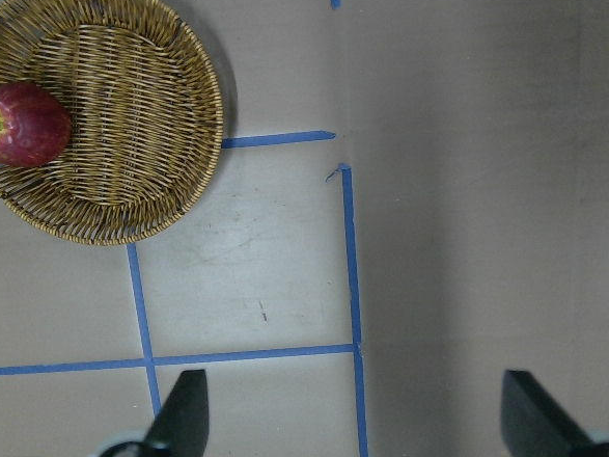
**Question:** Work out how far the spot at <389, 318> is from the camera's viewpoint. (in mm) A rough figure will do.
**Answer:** 538 millimeters.

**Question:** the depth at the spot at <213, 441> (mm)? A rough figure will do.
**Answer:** 577 millimeters.

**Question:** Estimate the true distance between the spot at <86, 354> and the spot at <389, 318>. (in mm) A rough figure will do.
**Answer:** 346 millimeters.

